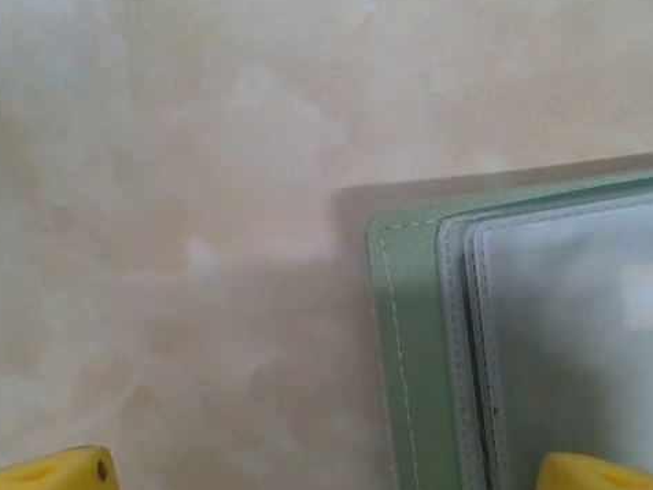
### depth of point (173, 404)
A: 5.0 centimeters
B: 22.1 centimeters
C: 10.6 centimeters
C

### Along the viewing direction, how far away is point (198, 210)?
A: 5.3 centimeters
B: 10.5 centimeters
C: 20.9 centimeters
B

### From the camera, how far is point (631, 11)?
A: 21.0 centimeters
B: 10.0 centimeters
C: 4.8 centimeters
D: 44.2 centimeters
B

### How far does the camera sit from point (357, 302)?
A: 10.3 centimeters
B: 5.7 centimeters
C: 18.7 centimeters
A

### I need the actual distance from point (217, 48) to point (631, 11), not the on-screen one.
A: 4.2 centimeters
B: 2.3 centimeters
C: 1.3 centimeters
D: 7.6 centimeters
D

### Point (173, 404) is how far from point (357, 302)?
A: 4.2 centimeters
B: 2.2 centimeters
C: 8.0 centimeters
A

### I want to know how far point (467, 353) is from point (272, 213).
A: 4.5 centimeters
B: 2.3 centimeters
A

